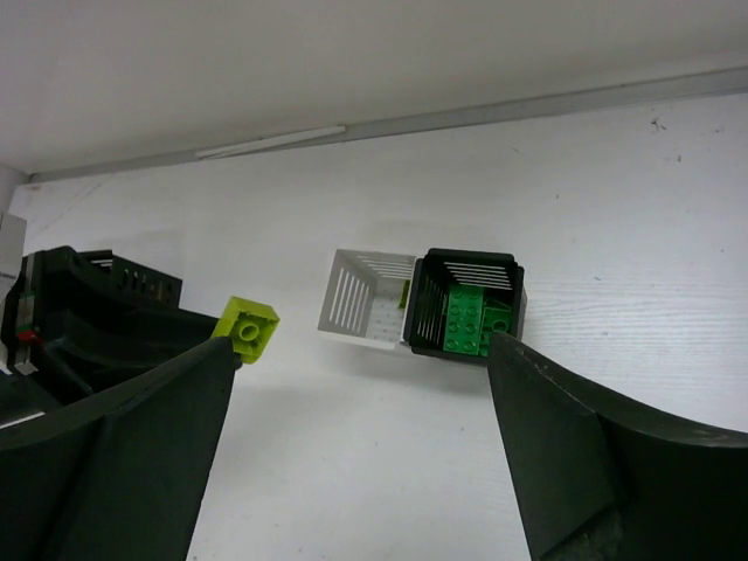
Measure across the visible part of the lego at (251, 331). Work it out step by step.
Real size: about 3.6 cm
Opposite edges: (221, 315), (268, 340)
Size in pixels = sqrt((268 - 221)^2 + (340 - 315)^2) = 53 px
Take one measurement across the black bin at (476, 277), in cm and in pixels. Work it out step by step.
Real size: about 8.8 cm
Opposite edges: (409, 298), (524, 313)
Size in pixels = sqrt((524 - 409)^2 + (313 - 298)^2) = 116 px
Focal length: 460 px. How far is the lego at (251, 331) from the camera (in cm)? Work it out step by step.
Distance = focal length * real size / size in pixels = 460 * 3.6 / 53 = 31.2 cm
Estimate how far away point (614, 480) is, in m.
0.070
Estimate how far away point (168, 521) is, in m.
0.101
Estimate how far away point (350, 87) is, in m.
0.525
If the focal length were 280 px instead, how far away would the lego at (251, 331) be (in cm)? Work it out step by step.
Distance = focal length * real size / size in pixels = 280 * 3.6 / 53 = 19.0 cm
